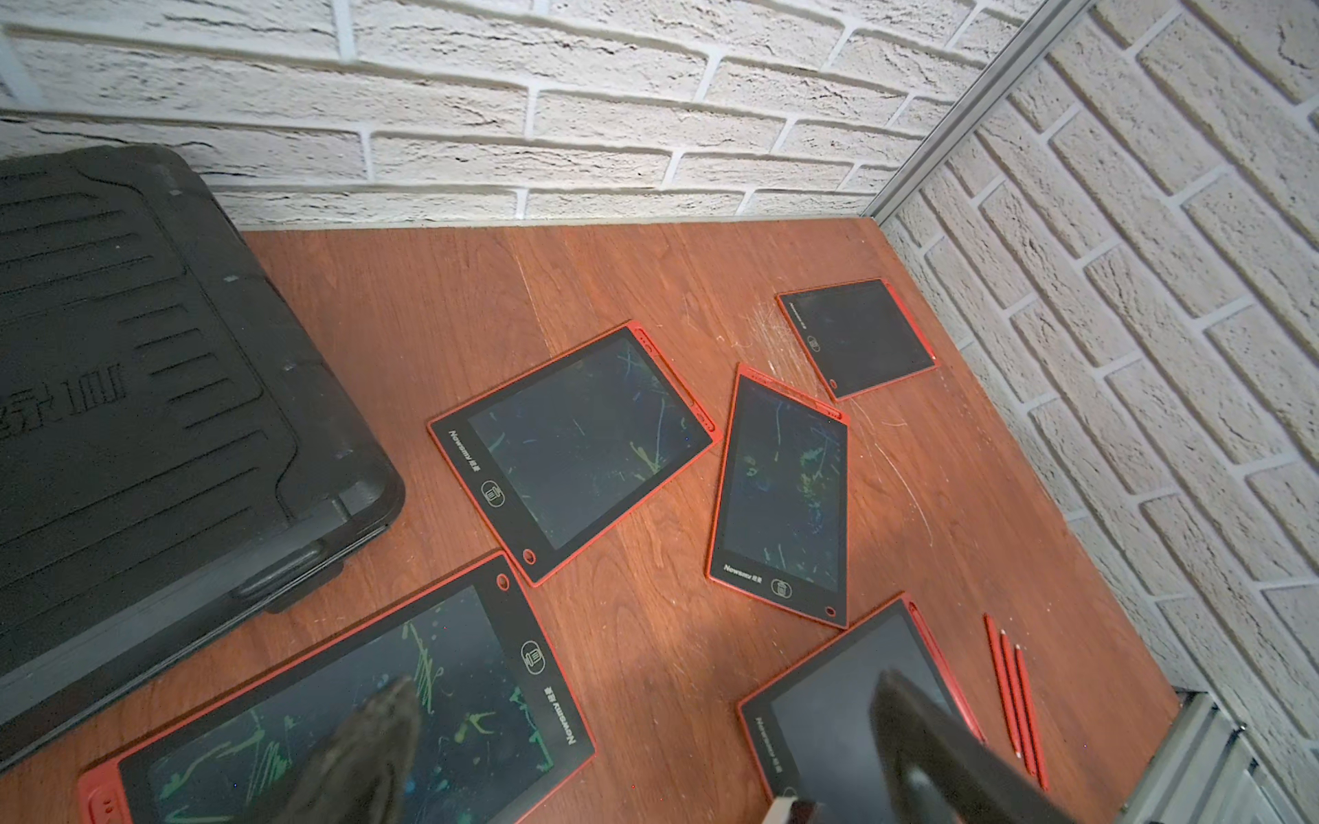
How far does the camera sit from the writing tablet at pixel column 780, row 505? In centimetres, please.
44.1 cm
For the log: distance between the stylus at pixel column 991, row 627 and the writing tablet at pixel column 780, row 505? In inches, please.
10.1 in
